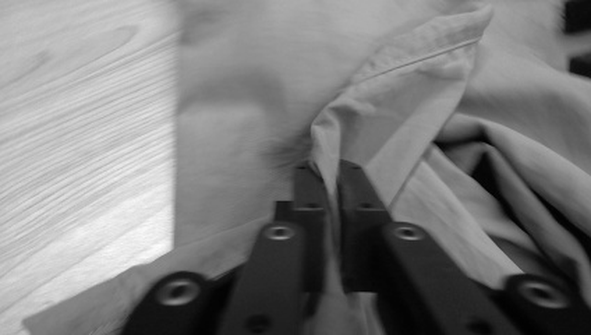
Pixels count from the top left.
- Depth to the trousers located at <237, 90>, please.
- about 13.1 cm
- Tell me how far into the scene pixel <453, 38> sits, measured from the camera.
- about 16.6 cm
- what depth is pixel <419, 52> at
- about 15.8 cm
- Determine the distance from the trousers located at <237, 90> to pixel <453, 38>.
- about 12.3 cm
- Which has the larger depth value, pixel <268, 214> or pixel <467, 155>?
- pixel <467, 155>
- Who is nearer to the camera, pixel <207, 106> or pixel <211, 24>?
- pixel <207, 106>
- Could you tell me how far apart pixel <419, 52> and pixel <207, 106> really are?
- about 11.3 cm
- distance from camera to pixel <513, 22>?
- about 18.5 cm
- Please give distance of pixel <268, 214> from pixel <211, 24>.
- about 11.1 cm
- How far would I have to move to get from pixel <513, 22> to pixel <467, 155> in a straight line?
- about 12.1 cm
